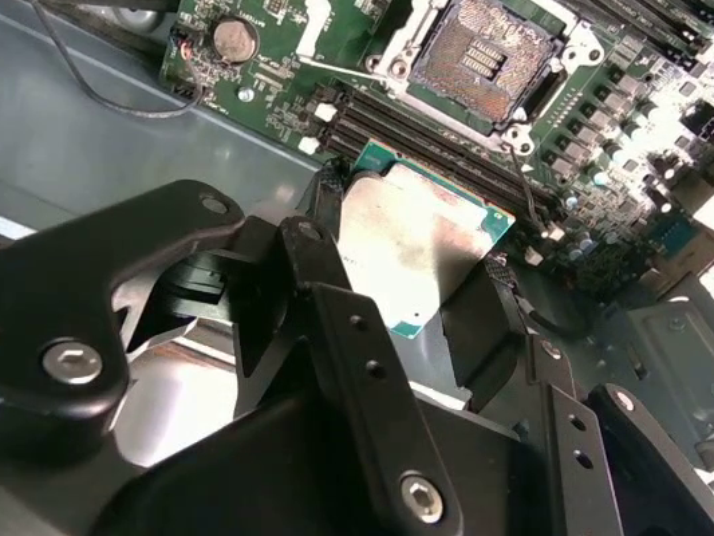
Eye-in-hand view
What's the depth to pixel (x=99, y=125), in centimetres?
23.1cm.
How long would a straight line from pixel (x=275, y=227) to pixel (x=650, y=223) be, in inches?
10.8in.
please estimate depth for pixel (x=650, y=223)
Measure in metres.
0.312m.
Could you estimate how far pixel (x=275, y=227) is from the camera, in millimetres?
119mm.
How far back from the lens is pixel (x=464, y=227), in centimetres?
14.4cm.
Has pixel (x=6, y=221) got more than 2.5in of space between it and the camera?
Yes.
